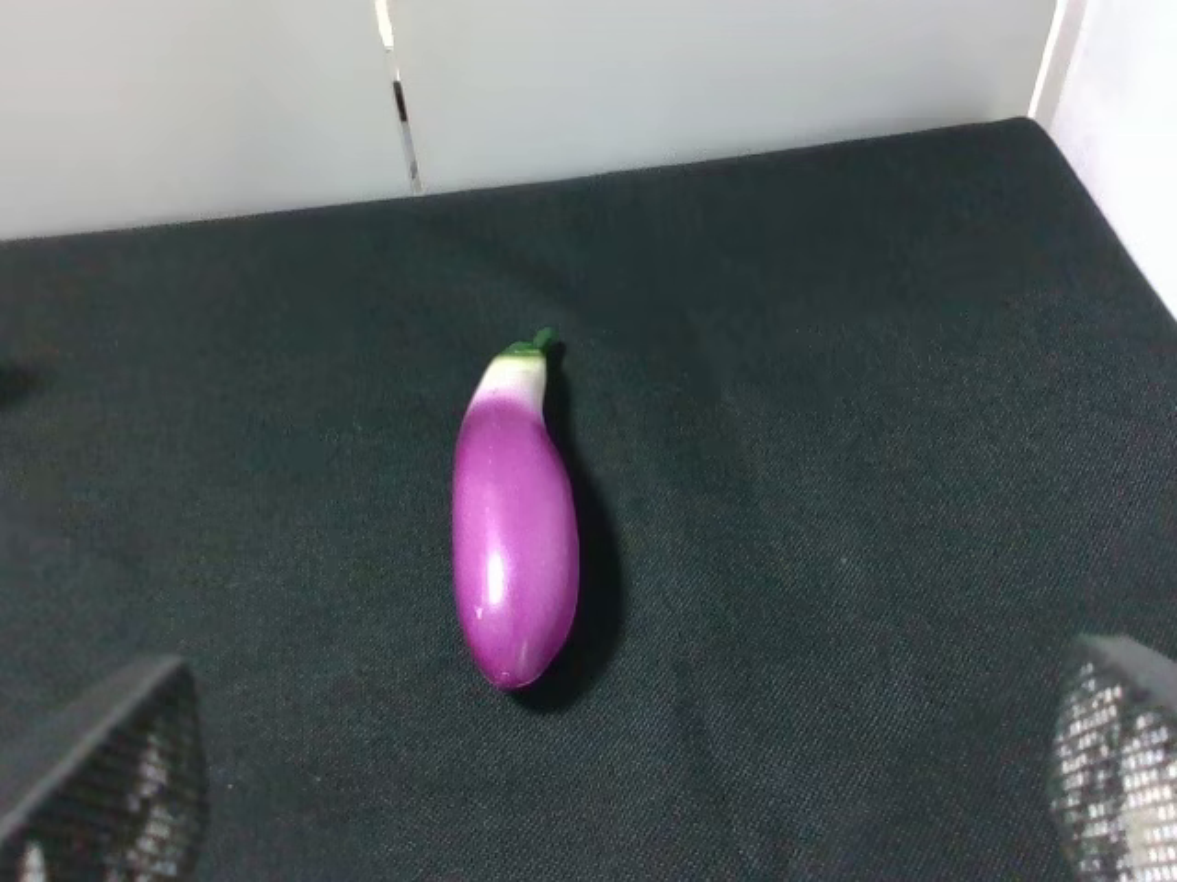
Do you know how wide the eggplant is?
[a] 8 centimeters [b] 5 centimeters
b
